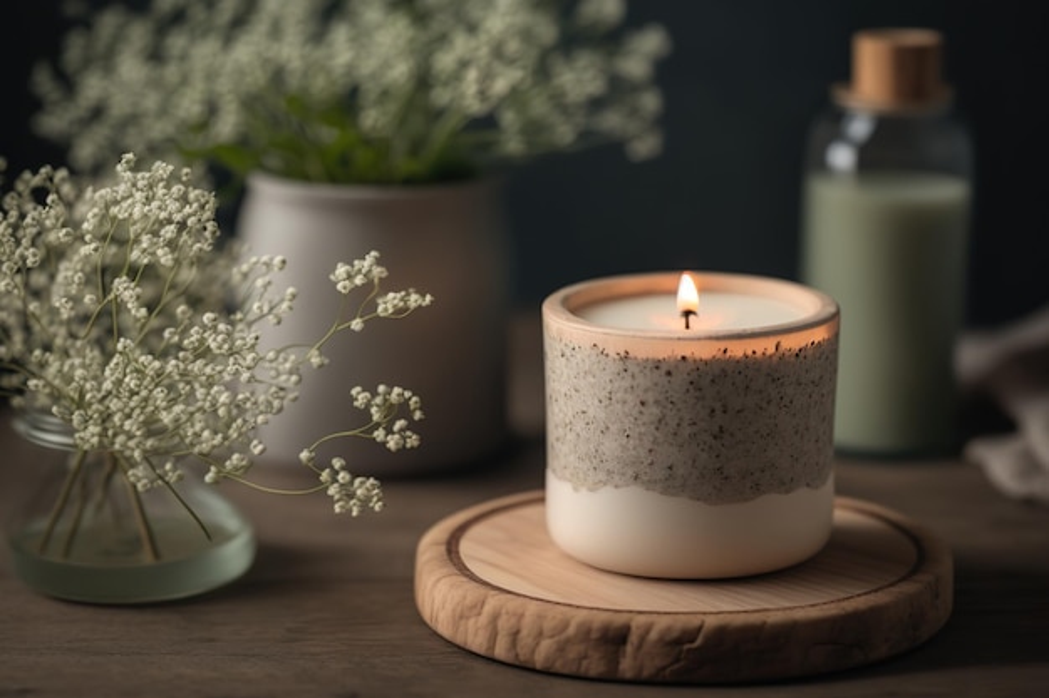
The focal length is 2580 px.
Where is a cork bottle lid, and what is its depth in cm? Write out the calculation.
Position in the image: (895, 71)
Edges: (835, 89), (940, 62)
Span in pixels = √((940 - 835)² + (89 - 62)²) = 108 px
True span ≈ 3.8 cm
Distance from the camera = focal length · true span / span in pixels = 2580 · 3.8 / 108 = 90.8 cm
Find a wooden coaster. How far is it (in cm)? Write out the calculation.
Position in the image: (677, 621)
Edges: (416, 596), (949, 606)
Span in pixels = √((949 - 416)² + (606 - 596)²) = 533 px
True span ≈ 14.9 cm
Distance from the camera = focal length · true span / span in pixels = 2580 · 14.9 / 533 = 72.1 cm
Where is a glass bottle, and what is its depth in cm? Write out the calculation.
Position in the image: (892, 243)
Edges: (888, 29), (895, 454)
Span in pixels = √((895 - 888)² + (454 - 29)²) = 425 px
True span ≈ 15.1 cm
Distance from the camera = focal length · true span / span in pixels = 2580 · 15.1 / 425 = 91.7 cm
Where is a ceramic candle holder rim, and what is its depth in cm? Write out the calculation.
Position in the image: (711, 283)
Edges: (543, 303), (835, 303)
Span in pixels = 835 - 543 = 292 px
True span ≈ 8.8 cm
Distance from the camera = focal length · true span / span in pixels = 2580 · 8.8 / 292 = 77.8 cm
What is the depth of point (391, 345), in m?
0.873
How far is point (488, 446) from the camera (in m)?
0.906
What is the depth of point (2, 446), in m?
0.944
